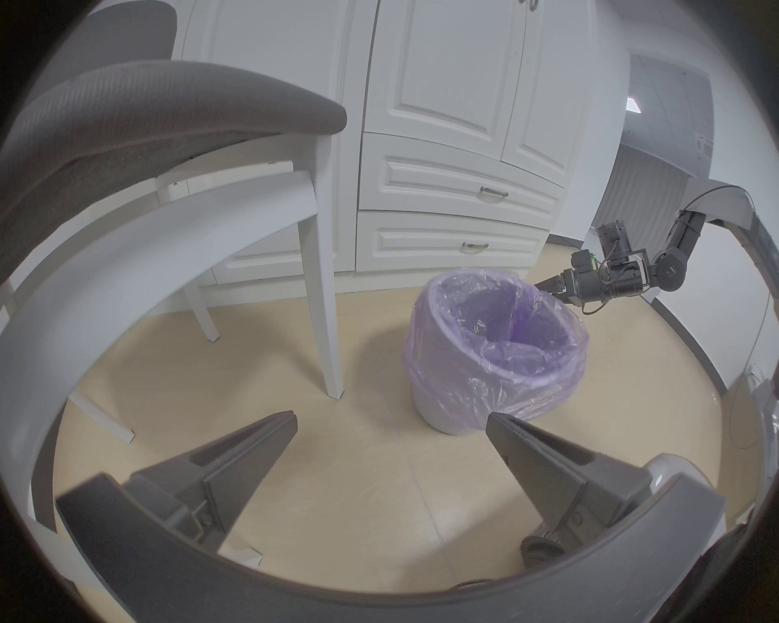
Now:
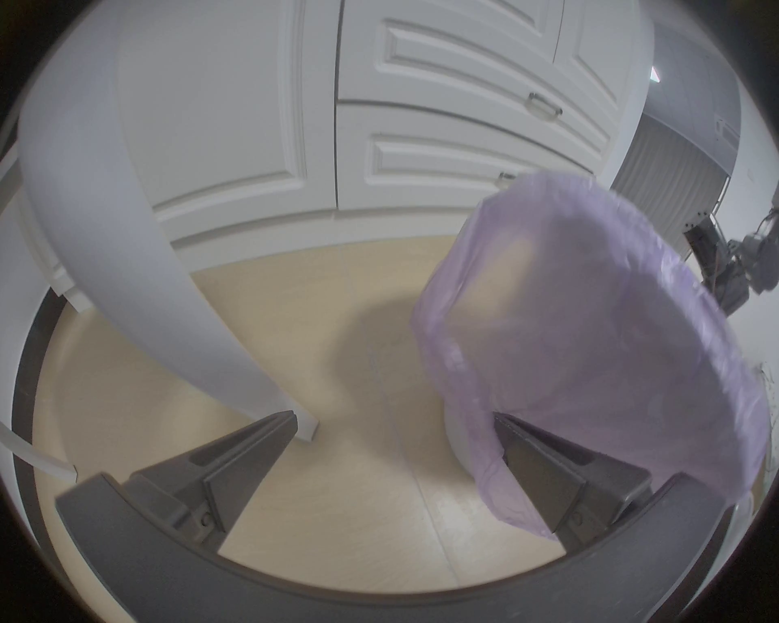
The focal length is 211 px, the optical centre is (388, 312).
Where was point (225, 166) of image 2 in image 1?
[290, 241]
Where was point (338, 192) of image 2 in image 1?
[356, 261]
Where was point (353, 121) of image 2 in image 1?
[366, 221]
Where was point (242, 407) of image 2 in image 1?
[331, 352]
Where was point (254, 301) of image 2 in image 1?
[302, 325]
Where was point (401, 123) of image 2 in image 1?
[394, 221]
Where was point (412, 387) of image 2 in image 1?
[396, 374]
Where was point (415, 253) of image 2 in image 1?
[404, 299]
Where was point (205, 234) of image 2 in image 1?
[268, 279]
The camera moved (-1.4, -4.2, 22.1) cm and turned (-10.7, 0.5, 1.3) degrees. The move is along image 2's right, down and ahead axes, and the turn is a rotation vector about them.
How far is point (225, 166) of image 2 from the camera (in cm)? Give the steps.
Match in image 1: (290, 241)
Lens distortion: too large to triangulate
Depth by eye ≈ 22.6 cm
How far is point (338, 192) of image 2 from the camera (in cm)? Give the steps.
Match in image 1: (356, 261)
Lens distortion: too large to triangulate
Depth by eye ≈ 33.0 cm
